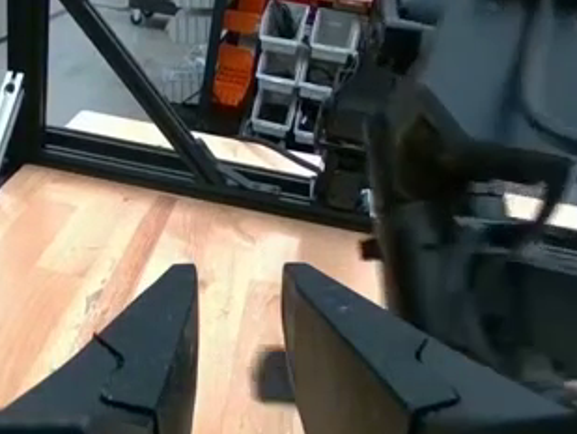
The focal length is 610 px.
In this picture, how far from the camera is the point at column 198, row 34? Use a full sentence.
Along the camera's viewing axis, the point at column 198, row 34 is 2657 millimeters out.

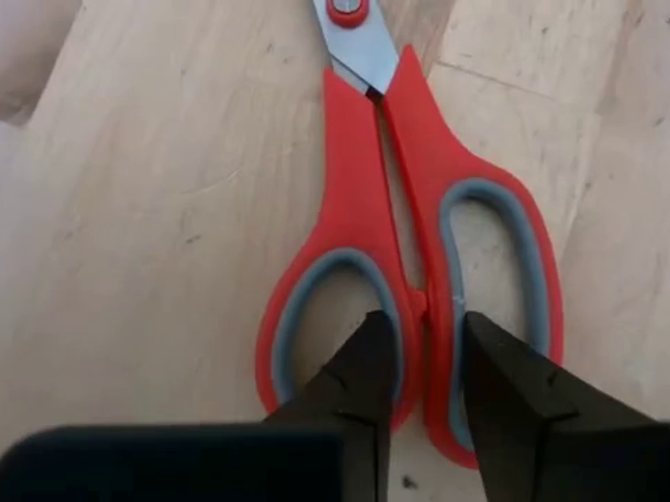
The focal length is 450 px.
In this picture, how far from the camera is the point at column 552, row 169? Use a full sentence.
Along the camera's viewing axis, the point at column 552, row 169 is 102 millimeters out.

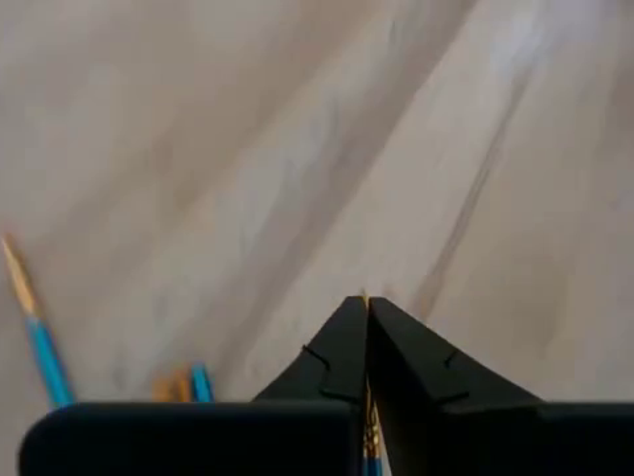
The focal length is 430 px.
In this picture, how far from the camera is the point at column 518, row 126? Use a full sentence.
Along the camera's viewing axis, the point at column 518, row 126 is 210 millimeters out.

